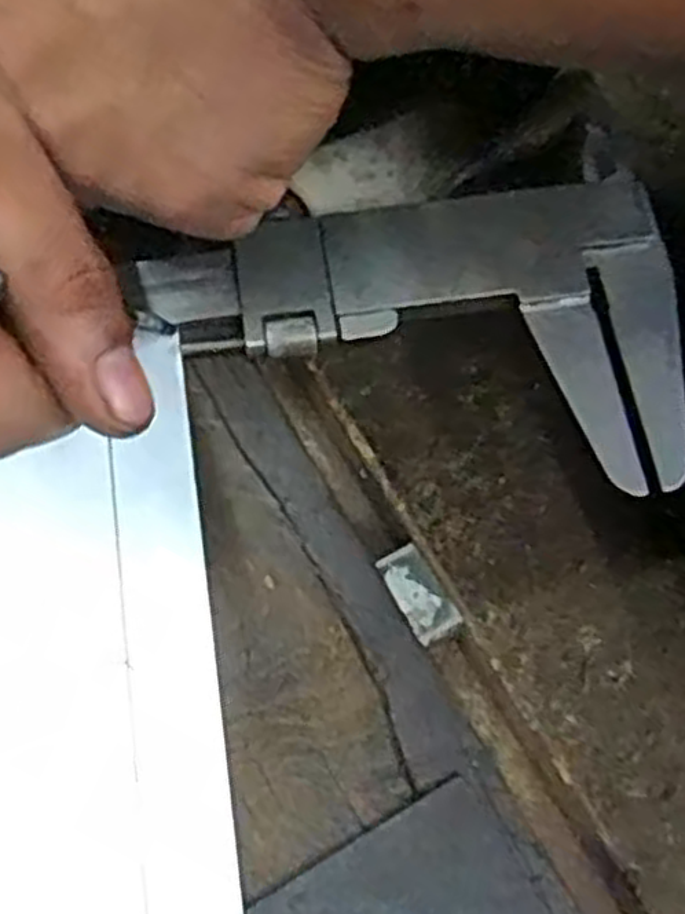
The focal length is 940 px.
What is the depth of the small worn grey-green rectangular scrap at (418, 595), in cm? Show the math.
Edge pixels: (393, 551), (445, 638)
Actual size ≈ 2.5 cm
Apparent size = √((445 − 393)² + (638 − 551)²) = 101 px
Distance from the camera = focal length × actual size ÷ apparent size = 940 × 2.5 ÷ 101 = 23.3 cm
